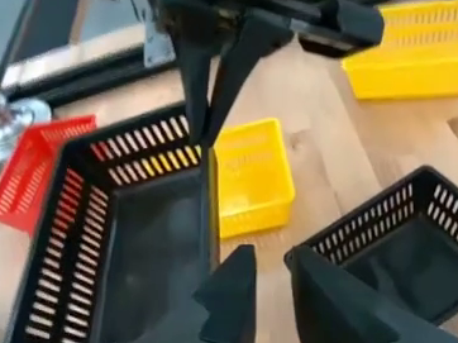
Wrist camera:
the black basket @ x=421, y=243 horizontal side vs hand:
right
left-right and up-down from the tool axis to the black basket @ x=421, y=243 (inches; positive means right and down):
[6.3, 4.4]
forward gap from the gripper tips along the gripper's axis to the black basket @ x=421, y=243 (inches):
9.5
